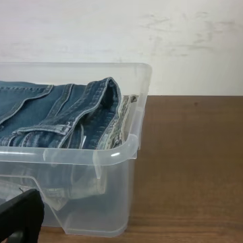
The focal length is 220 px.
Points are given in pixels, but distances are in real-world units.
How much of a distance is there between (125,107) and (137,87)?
9.0 cm

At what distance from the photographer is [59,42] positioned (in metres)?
0.590

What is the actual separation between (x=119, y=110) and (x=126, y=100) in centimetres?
3.2

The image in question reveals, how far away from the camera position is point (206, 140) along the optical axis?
418 millimetres

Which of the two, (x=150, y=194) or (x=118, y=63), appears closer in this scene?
(x=150, y=194)

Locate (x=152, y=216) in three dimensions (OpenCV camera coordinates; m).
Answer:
(0.041, 0.124, 0.284)

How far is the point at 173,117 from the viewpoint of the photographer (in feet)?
1.663

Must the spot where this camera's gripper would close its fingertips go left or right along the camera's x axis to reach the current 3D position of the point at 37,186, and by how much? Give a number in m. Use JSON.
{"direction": "left", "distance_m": 0.095}

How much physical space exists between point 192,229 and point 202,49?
443 mm

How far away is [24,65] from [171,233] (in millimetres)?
399

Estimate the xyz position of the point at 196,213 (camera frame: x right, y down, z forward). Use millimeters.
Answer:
(99, 122, 280)

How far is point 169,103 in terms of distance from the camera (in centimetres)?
57.0

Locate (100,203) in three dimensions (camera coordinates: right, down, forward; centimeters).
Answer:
(-2.1, 8.9, 24.1)

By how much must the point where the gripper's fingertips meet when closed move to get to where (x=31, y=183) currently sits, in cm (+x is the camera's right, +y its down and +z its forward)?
(-10.1, 2.8, 13.9)

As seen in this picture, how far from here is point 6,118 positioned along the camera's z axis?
0.972 ft

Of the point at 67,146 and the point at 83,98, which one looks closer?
the point at 67,146

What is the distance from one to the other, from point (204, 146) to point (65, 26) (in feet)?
1.462

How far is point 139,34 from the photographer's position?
0.552 m

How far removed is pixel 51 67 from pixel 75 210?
0.294 meters

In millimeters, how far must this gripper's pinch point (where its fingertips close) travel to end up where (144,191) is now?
238

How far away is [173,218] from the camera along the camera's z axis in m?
0.277

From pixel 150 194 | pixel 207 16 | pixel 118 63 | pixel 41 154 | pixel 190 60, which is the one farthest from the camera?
pixel 190 60

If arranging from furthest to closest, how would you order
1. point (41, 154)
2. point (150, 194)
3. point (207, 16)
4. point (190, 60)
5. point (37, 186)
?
point (190, 60) → point (207, 16) → point (150, 194) → point (37, 186) → point (41, 154)

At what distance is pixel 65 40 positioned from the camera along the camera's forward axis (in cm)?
58.6

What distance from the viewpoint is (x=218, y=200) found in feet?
0.968

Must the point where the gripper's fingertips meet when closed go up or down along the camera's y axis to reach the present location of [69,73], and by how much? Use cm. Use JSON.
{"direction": "up", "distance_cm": 12.7}

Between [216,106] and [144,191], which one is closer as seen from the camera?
[144,191]
